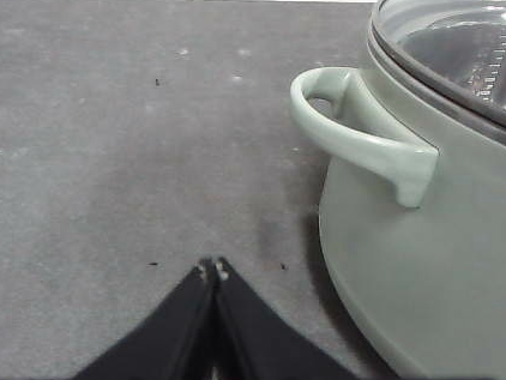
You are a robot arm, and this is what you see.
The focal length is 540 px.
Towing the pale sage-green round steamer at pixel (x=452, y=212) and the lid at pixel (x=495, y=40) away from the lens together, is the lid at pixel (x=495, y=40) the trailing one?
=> no
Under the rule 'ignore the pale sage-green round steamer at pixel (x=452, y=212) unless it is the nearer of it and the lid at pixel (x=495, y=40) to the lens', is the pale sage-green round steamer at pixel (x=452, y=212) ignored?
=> no
